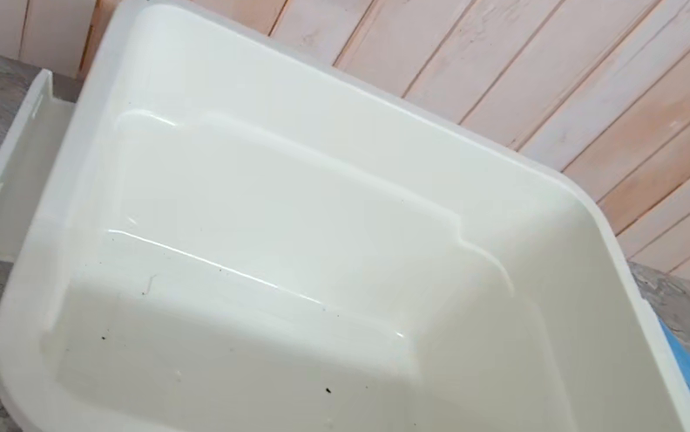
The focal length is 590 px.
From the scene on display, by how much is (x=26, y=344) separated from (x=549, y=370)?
1.055 feet

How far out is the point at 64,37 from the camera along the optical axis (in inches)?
17.38

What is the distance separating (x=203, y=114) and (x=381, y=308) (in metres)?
0.216

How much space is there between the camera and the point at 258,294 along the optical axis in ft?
1.449

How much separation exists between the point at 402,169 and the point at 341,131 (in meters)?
0.050

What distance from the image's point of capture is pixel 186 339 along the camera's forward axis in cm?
38.6

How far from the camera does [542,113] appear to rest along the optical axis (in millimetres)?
613

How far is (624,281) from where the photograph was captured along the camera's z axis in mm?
383

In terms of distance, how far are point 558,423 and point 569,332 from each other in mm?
52

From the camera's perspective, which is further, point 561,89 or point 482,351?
point 561,89

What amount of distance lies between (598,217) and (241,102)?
0.779ft

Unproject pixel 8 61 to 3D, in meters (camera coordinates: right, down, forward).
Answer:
(-0.281, -0.120, 0.440)

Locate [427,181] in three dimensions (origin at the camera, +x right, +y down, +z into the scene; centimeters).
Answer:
(4.8, -2.1, 40.6)

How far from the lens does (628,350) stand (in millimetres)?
363

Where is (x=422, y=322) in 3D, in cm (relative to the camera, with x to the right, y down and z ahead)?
(5.4, 7.9, 48.8)

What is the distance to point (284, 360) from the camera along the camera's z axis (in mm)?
422

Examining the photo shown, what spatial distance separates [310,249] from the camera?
0.435m

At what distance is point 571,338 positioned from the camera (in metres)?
0.392

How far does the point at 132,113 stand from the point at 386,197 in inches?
6.93
